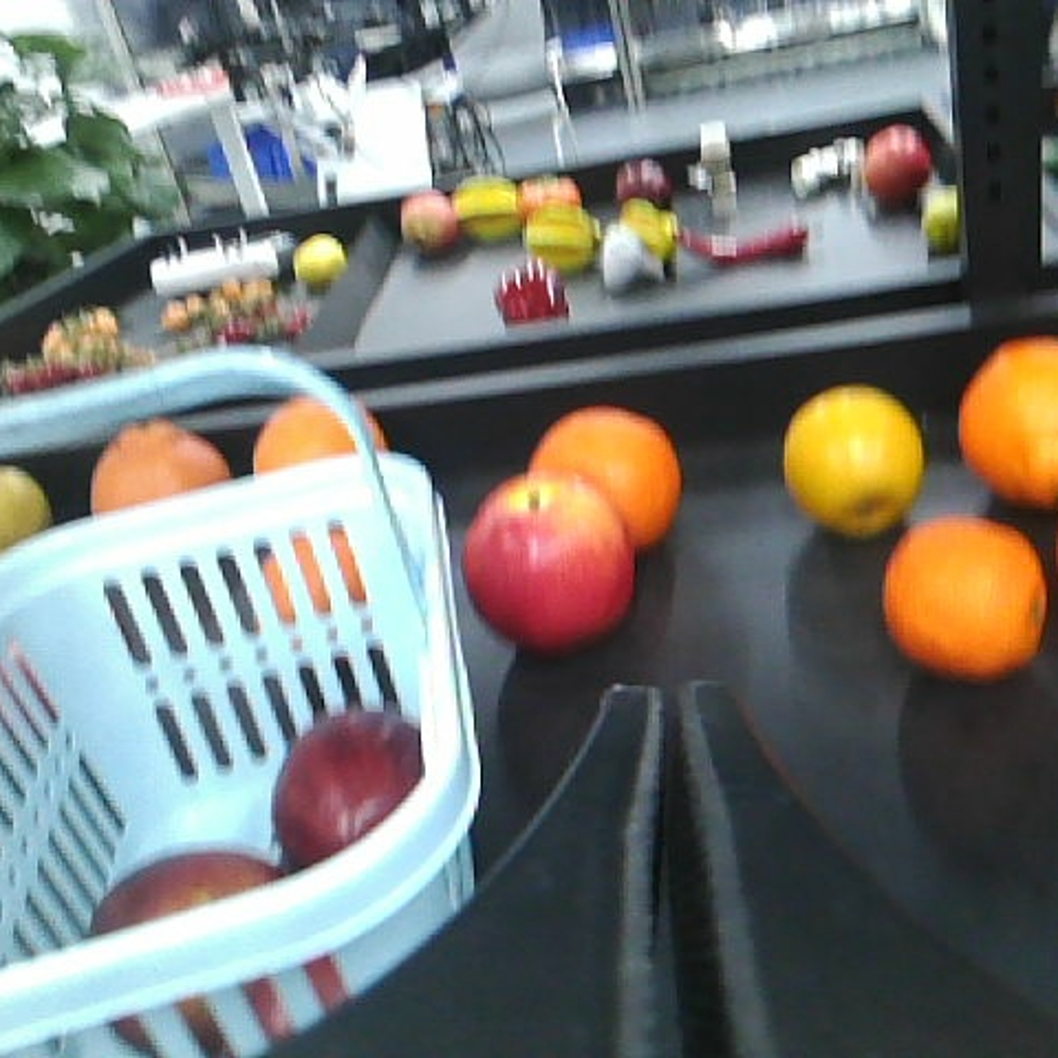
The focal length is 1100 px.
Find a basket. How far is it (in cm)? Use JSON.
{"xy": [139, 684], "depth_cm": 50.4}
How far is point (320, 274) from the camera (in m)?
1.425
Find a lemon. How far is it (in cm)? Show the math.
Position in the image: (854, 450)
Edge pixels: (820, 525), (886, 393)
Size in the image = sqrt((886 - 820)^2 + (525 - 393)^2) = 148 px
Real size ≈ 8.9 cm
Depth = focal length * real size / size in the image = 1100 * 8.9 / 148 = 66.1 cm
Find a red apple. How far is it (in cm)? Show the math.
Position in the image: (549, 560)
Edge pixels: (548, 472), (548, 653)
Size in the image = 653 - 472 = 181 px
Real size ≈ 10.1 cm
Depth = focal length * real size / size in the image = 1100 * 10.1 / 181 = 61.4 cm
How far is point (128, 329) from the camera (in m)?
1.415
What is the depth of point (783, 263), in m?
1.171
